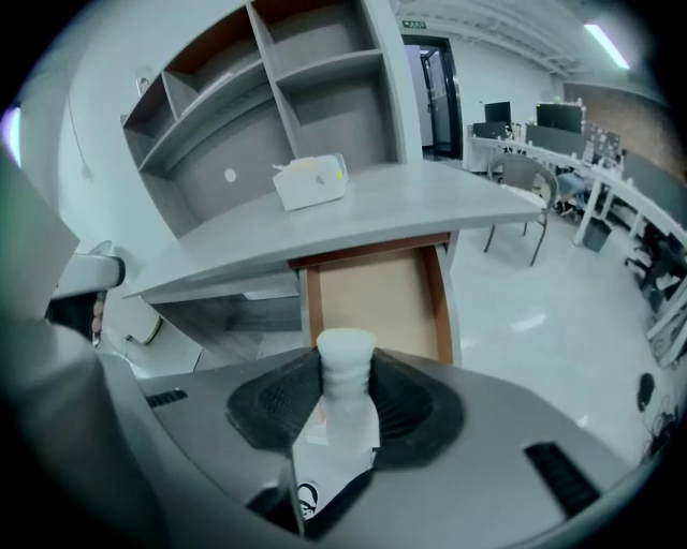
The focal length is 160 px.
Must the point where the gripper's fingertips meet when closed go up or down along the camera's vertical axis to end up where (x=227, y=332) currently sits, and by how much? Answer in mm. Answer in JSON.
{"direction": "down", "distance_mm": 233}

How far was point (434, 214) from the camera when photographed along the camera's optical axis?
121mm

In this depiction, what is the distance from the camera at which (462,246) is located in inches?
43.02

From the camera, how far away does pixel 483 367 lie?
54.0 centimetres

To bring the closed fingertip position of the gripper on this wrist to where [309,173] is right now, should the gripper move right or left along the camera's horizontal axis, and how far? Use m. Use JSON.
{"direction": "left", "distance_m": 0.037}

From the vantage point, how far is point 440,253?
7.13 inches

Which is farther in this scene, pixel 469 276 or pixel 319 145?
pixel 469 276

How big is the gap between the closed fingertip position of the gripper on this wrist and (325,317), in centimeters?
14.1

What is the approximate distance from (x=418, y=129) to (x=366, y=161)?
18.2cm

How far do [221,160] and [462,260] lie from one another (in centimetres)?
141.8

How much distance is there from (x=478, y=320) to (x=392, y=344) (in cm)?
80.5

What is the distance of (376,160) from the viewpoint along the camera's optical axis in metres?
0.43

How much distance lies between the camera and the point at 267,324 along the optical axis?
24.12 inches

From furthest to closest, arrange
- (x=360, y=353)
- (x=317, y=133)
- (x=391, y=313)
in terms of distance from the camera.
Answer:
(x=317, y=133), (x=391, y=313), (x=360, y=353)

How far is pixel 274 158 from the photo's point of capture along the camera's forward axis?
42.2 cm

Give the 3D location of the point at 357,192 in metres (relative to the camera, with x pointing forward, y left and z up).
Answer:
(0.207, -0.017, 0.110)

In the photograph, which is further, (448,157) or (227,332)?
(448,157)

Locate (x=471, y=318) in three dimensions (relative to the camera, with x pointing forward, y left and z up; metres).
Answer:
(0.710, -0.668, -0.245)

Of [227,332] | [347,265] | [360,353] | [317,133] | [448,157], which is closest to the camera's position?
[360,353]

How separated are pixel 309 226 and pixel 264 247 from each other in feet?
0.16

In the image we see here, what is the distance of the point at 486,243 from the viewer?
1045mm

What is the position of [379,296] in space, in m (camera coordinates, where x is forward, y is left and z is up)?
(0.238, -0.051, -0.036)

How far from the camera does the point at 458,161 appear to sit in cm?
230.1

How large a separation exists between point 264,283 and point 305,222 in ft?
0.38

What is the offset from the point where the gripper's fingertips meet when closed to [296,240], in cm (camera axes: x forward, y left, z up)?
(3.5, 3.7, 8.2)

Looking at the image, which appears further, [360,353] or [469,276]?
[469,276]
